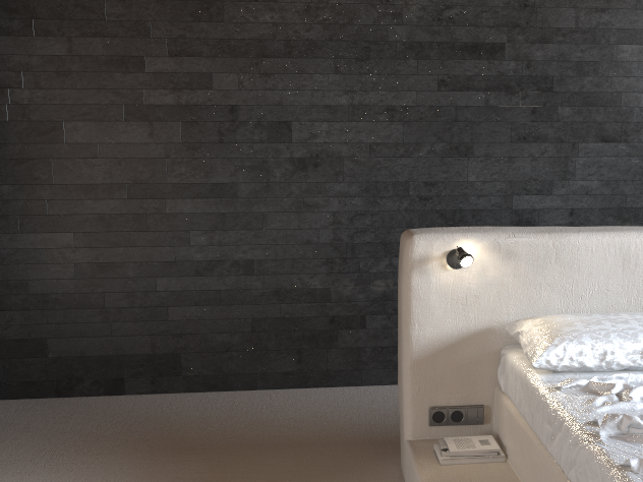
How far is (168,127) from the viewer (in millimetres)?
5075

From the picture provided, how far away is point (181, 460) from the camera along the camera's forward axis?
4.27m

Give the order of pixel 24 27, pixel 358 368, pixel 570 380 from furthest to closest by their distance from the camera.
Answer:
pixel 358 368
pixel 24 27
pixel 570 380

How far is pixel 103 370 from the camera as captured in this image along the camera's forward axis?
207 inches

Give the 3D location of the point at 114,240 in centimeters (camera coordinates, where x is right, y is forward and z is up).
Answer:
(-115, 515, 0)

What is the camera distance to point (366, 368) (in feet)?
17.5

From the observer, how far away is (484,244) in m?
3.79

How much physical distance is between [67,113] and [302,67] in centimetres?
129

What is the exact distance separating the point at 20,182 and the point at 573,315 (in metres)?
3.09

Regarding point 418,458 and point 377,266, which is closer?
point 418,458

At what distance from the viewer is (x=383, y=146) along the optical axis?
5.16 meters

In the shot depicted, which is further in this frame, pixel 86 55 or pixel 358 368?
pixel 358 368

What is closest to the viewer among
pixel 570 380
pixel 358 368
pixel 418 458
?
pixel 570 380

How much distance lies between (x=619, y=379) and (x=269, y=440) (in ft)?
6.23

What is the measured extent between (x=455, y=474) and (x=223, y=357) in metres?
2.11

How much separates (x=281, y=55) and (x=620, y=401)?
2.84 meters

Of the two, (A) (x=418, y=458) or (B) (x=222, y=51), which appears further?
(B) (x=222, y=51)

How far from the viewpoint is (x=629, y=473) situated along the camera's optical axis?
244 cm

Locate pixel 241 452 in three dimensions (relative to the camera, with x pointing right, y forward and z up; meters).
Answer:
(-0.38, 4.35, -1.02)

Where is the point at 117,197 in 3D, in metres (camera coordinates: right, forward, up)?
(-1.12, 5.11, 0.23)

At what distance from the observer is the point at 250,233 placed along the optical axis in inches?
204

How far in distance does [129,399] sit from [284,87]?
6.45 feet

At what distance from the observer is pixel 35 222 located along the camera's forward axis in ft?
16.7
